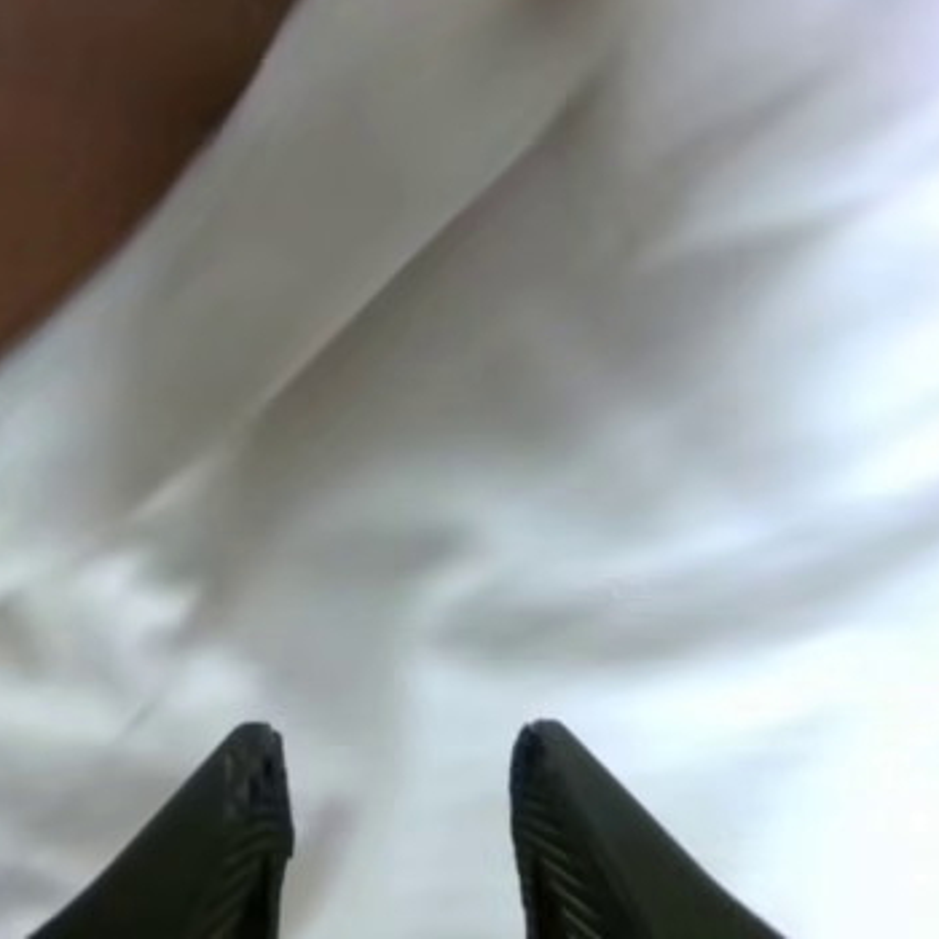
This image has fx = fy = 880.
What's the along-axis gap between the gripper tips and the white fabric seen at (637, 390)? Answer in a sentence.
Ignoring sideways offset, the white fabric seen at (637, 390) is ahead of the fingertips along the gripper's axis by 2.5 in.
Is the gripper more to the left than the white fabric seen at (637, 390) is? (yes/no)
Yes
